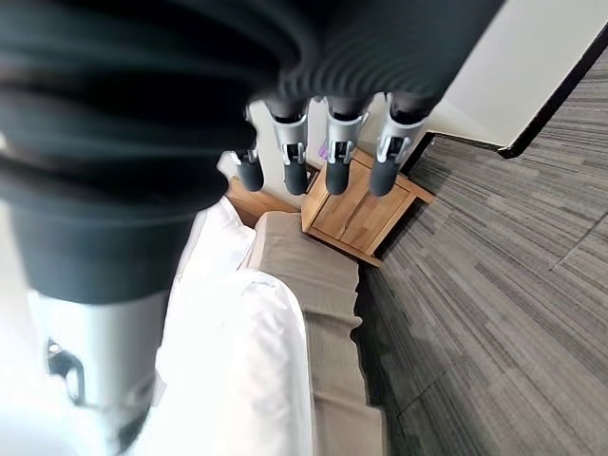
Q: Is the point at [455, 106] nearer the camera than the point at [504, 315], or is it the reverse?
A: the point at [504, 315]
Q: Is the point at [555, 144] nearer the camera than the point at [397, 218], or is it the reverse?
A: the point at [555, 144]
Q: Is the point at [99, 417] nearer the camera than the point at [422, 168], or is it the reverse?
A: the point at [99, 417]
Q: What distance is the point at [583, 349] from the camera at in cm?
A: 57.4 cm
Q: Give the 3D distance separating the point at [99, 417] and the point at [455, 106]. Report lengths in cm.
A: 105.6 cm
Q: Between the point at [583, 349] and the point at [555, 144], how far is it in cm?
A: 56.3 cm
